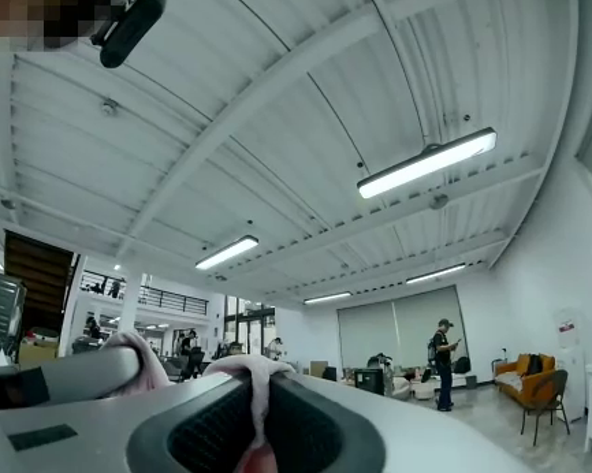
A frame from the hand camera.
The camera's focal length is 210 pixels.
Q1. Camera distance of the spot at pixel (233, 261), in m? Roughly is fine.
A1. 3.63

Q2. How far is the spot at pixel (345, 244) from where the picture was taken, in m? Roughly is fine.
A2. 3.33

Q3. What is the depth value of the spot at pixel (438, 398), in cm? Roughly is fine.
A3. 323

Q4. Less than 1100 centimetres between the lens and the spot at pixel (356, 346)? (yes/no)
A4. yes

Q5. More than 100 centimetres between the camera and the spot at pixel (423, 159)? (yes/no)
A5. yes

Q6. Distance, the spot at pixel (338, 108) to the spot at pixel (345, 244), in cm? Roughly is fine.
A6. 218

